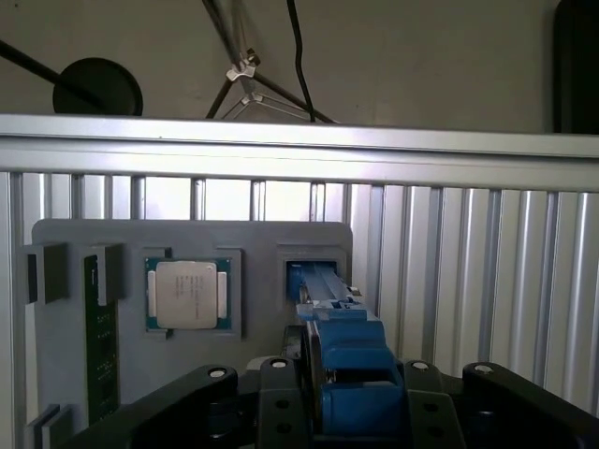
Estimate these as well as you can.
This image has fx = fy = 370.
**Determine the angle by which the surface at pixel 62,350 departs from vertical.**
84 degrees

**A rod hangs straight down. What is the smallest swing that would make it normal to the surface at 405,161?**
0 degrees

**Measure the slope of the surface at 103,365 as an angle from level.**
70 degrees

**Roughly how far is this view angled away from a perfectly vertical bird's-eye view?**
2 degrees

